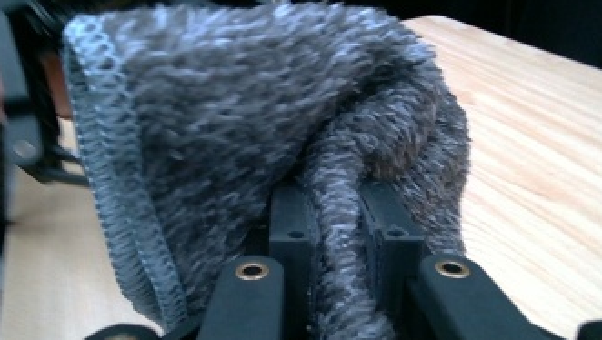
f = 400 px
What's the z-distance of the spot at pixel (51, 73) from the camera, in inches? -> 6 in
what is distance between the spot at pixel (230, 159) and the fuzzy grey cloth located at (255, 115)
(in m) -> 0.01 m
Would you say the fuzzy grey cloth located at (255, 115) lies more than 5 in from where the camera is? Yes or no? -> no
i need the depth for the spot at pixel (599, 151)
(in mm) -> 330 mm
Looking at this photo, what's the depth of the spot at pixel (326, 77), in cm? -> 9 cm
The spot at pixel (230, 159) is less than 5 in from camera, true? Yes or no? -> yes
